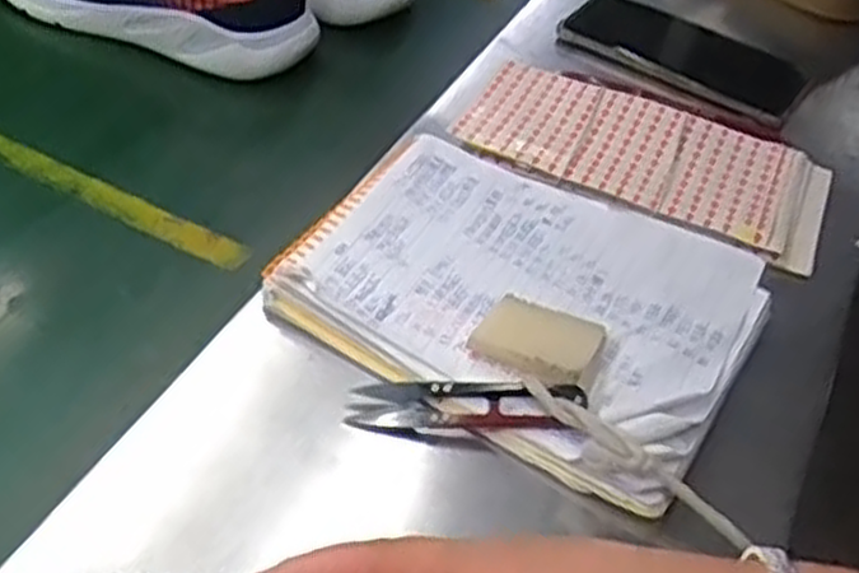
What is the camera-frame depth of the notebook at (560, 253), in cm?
50.3
